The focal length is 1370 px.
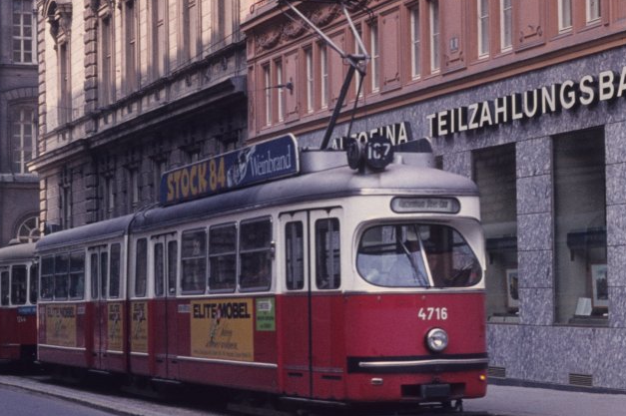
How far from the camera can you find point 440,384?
14114 millimetres

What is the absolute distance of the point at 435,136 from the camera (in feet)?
81.5

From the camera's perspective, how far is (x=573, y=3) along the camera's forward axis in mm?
20973

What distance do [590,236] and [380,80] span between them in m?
7.57

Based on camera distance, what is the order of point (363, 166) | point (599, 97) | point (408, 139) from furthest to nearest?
point (408, 139) → point (599, 97) → point (363, 166)

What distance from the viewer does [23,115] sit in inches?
3014

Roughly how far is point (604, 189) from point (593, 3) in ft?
9.17

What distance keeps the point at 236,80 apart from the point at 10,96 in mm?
44045

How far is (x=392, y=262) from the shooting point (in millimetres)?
14270

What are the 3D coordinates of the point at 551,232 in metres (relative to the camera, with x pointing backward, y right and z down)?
(-21.79, 3.80, 0.40)

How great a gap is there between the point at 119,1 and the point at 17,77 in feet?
99.8

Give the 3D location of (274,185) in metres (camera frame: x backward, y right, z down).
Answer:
(-16.10, -0.46, -0.27)

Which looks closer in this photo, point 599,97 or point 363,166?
point 363,166

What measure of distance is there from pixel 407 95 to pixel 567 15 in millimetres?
5108

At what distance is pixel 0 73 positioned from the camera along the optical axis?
7578cm

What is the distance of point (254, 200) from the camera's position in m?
16.4

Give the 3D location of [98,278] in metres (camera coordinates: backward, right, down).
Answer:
(-23.81, -3.74, 1.23)

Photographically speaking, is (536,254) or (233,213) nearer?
(233,213)

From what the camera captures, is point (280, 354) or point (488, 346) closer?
point (280, 354)

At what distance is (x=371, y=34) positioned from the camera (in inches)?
1096

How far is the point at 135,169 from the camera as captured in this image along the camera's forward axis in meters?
44.5

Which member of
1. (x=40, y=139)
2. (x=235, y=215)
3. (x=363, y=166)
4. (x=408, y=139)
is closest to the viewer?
(x=363, y=166)

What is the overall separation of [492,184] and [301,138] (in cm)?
817
